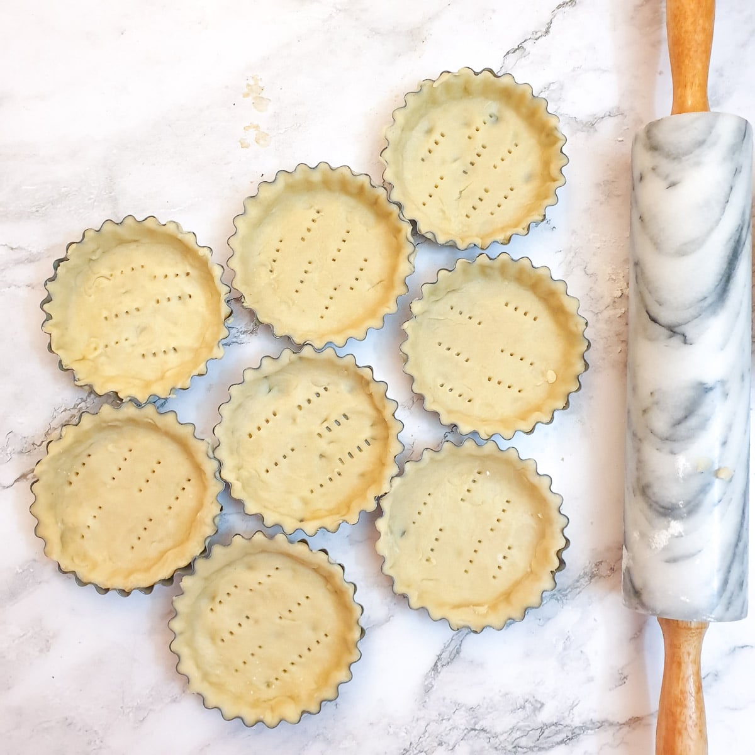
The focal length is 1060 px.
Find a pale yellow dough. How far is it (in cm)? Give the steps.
Position in the image: (265, 629)
Edge pixels: (177, 596), (348, 665)
Apparent size = √((348 - 177)² + (665 - 596)²) = 184 px
Actual size ≈ 9.7 cm
Depth = focal length × actual size / apparent size = 1060 × 9.7 / 184 = 55.9 cm
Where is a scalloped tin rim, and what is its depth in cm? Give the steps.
Position in the image: (323, 701)
Edge pixels: (180, 592), (353, 675)
Apparent size = √((353 - 180)² + (675 - 592)²) = 192 px
Actual size ≈ 10.0 cm
Depth = focal length × actual size / apparent size = 1060 × 10.0 / 192 = 55.2 cm
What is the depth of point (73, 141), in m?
0.579
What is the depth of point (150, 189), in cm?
57.7
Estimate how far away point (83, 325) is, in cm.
56.1
